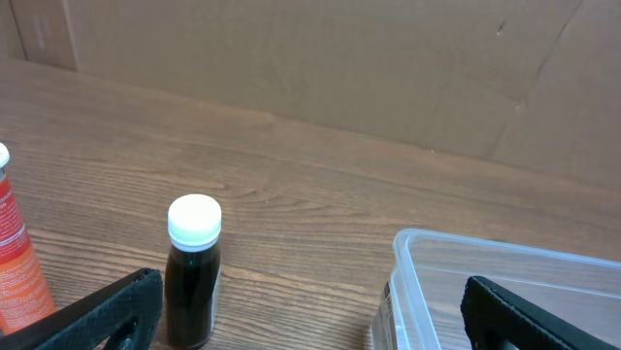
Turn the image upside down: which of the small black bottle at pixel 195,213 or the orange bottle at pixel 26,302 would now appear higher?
the orange bottle
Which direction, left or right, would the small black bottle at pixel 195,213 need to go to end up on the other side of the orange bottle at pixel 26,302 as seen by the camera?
left
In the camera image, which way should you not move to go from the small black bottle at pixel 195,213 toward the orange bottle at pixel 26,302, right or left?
right
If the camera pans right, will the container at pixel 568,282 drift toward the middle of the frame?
yes
